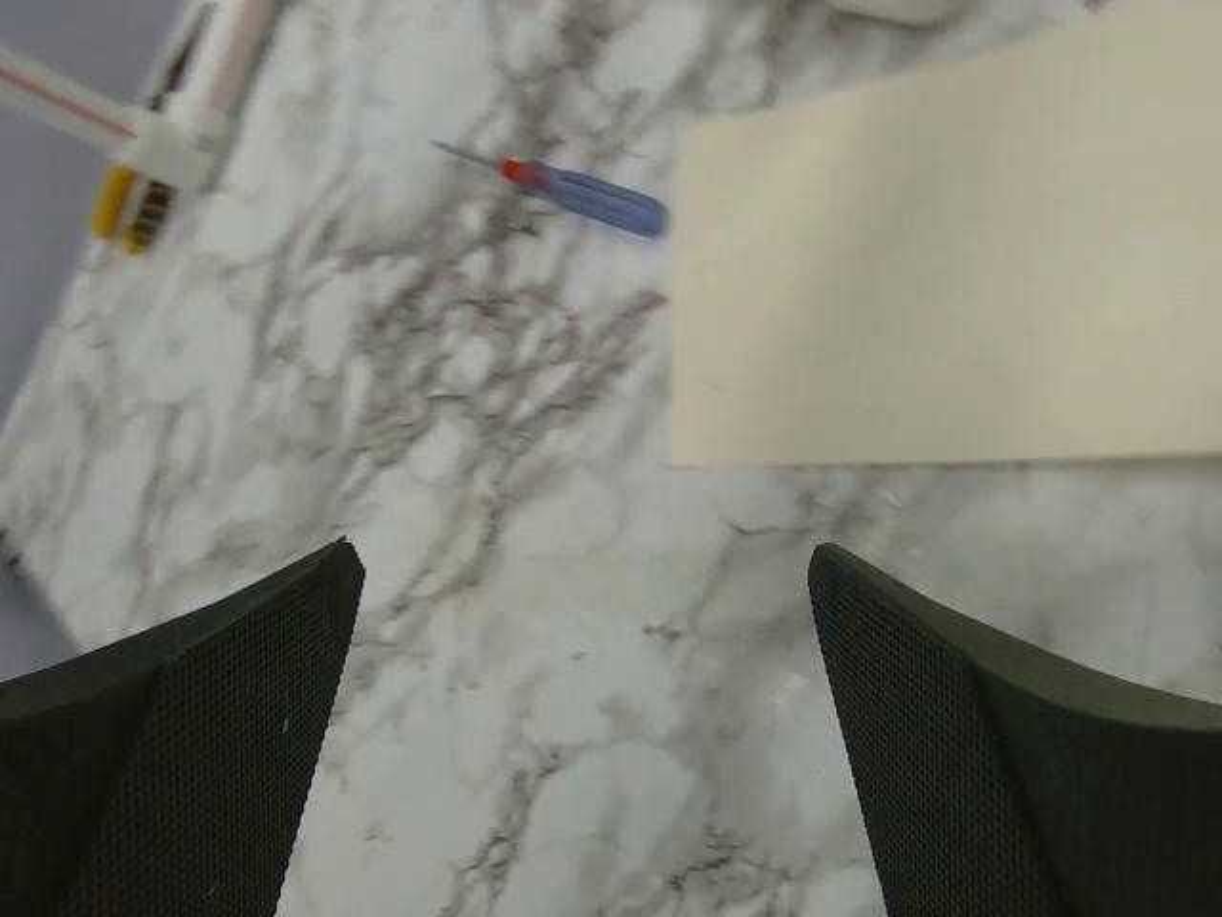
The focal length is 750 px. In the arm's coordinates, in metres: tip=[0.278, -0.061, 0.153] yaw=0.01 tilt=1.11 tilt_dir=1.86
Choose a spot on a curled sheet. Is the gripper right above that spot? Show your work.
Curled sheet: pixel (957, 262)
Where the gripper would land: (783, 575)
Gap right in the image ≈ 0.065 m
Gap up in the image ≈ 0.103 m
Image right, in the arm's axes = (cos(yaw), sin(yaw)) = (cos(0.01), sin(0.01)) = (1.000, 0.010)
Image up, in the arm's axes = (-sin(yaw), cos(yaw)) = (-0.010, 1.000)
Move = gap right × image right + gap up × image up = 0.065 × (1.000, 0.010) + 0.103 × (-0.010, 1.000) = (0.064, 0.104) m
New position = tip + move = (0.278, -0.061) + (0.064, 0.104) = (0.342, 0.043) m
Length of the move = √(0.064² + 0.104²) = 0.122 m
Lined up (within 0.02 m)? 0.122 ≥ 0.02, so no
